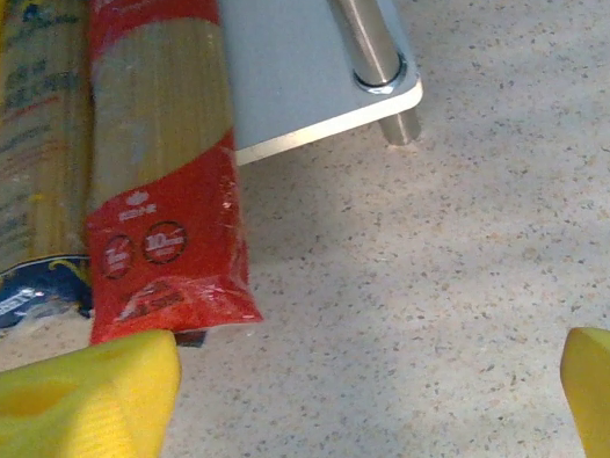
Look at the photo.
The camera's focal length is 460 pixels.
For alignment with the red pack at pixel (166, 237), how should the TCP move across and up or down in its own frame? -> Left: 9.2 cm, down: 4.2 cm.
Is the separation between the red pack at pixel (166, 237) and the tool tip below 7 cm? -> No.
